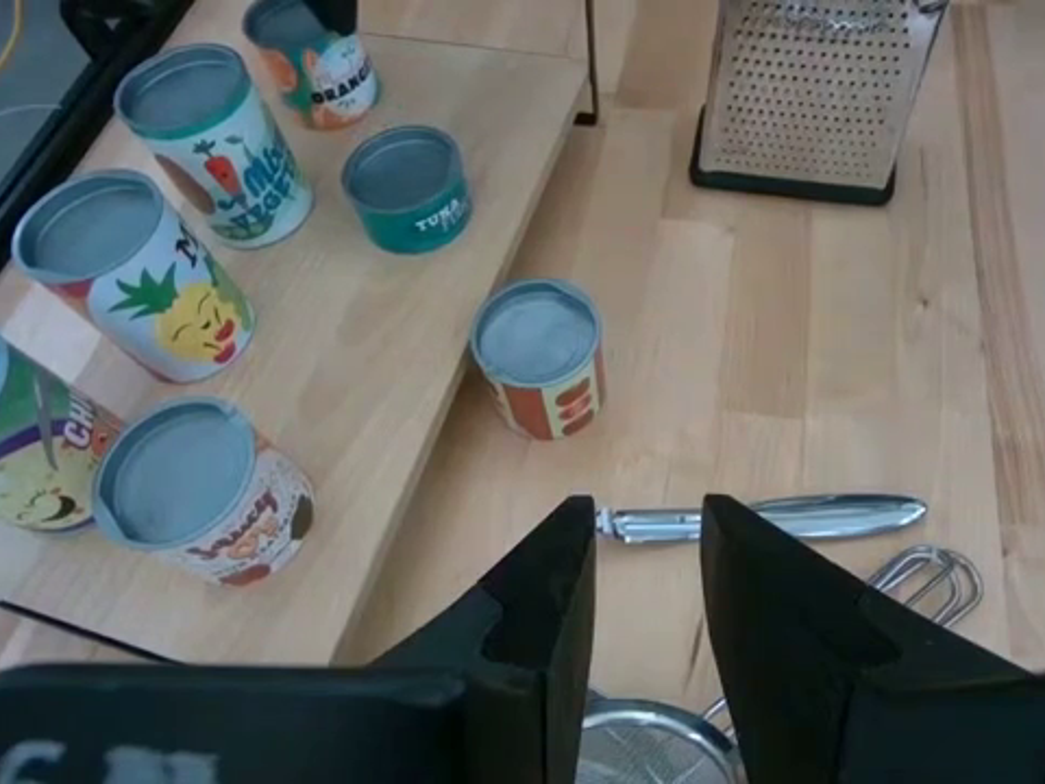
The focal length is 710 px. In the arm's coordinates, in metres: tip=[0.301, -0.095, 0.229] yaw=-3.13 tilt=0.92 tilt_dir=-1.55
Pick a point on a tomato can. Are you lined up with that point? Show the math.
Tomato can: pixel (536, 329)
Spot straight below the gripper: (615, 719)
Error right in the picture ~ -0.034 m
Error up in the picture ~ 0.177 m
Picture right, in the arm's axes = (cos(yaw), sin(yaw)) = (cos(-3.13), sin(-3.13)) = (-1.000, -0.012)
Picture up, in the arm's axes = (-sin(yaw), cos(yaw)) = (0.012, -1.000)
Move = error right * picture right + error up * picture up = -0.034 * (-1.000, -0.012) + 0.177 * (0.012, -1.000) = (0.036, -0.177) m
Goal = tip + move = (0.301, -0.095) + (0.036, -0.177) = (0.337, -0.272) m
Distance to move = sqrt(0.036**2 + (-0.177)**2) = 0.181 m
Lined up (within 0.02 m)? 0.181 >= 0.02, so no
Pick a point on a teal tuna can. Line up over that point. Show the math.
Teal tuna can: pixel (401, 177)
Spot straight below the gripper: (615, 719)
Error right in the picture ~ -0.108 m
Error up in the picture ~ 0.263 m
Picture right, in the arm's axes = (cos(yaw), sin(yaw)) = (cos(-3.13), sin(-3.13)) = (-1.000, -0.012)
Picture up, in the arm's axes = (-sin(yaw), cos(yaw)) = (0.012, -1.000)
Move = error right * picture right + error up * picture up = -0.108 * (-1.000, -0.012) + 0.263 * (0.012, -1.000) = (0.111, -0.262) m
Goal = tip + move = (0.301, -0.095) + (0.111, -0.262) = (0.412, -0.357) m
Distance to move = sqrt(0.111**2 + (-0.262)**2) = 0.285 m
Lined up already (within 0.02 m)? 0.285 >= 0.02, so no
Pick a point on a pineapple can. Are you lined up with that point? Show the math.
Pineapple can: pixel (105, 247)
Spot straight below the gripper: (615, 719)
Error right in the picture ~ -0.221 m
Error up in the picture ~ 0.181 m
Picture right, in the arm's axes = (cos(yaw), sin(yaw)) = (cos(-3.13), sin(-3.13)) = (-1.000, -0.012)
Picture up, in the arm's axes = (-sin(yaw), cos(yaw)) = (0.012, -1.000)
Move = error right * picture right + error up * picture up = -0.221 * (-1.000, -0.012) + 0.181 * (0.012, -1.000) = (0.223, -0.178) m
Goal = tip + move = (0.301, -0.095) + (0.223, -0.178) = (0.524, -0.273) m
Distance to move = sqrt(0.223**2 + (-0.178)**2) = 0.285 m
Lined up (within 0.02 m)? 0.285 >= 0.02, so no
